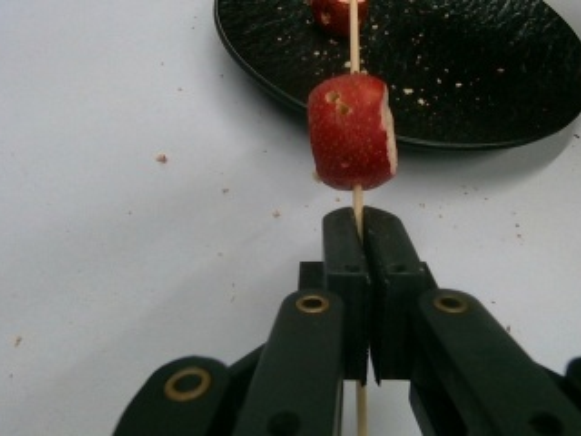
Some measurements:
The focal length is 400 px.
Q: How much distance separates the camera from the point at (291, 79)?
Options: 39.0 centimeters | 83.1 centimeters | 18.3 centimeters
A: 18.3 centimeters
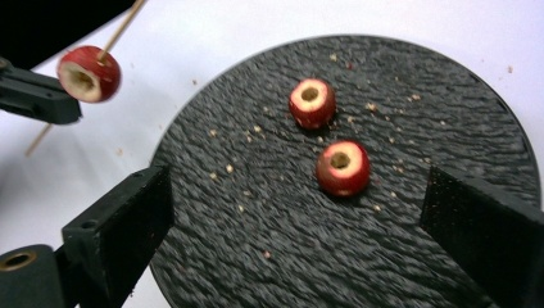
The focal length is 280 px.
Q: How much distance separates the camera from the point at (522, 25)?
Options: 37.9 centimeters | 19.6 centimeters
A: 19.6 centimeters
